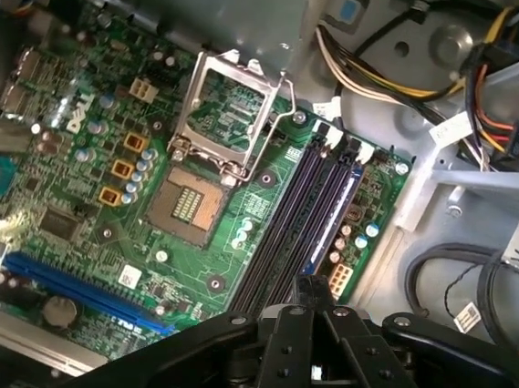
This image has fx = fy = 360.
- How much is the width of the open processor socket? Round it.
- around 4 cm
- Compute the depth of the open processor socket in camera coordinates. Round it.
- around 23 cm
